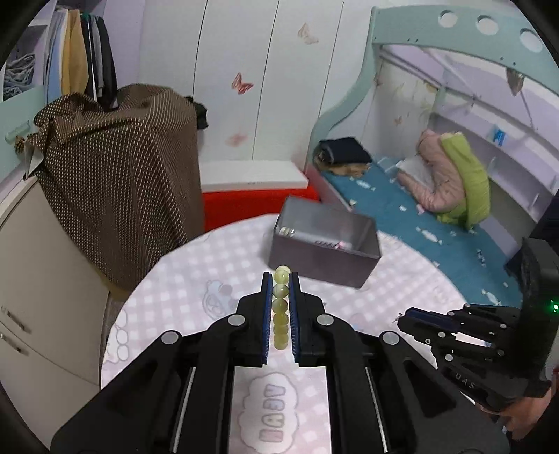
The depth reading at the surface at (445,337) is twelve centimetres.
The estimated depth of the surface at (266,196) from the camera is one hundred fourteen centimetres.
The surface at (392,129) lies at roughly one hundred forty-three centimetres from the camera.
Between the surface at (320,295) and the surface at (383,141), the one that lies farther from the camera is the surface at (383,141).
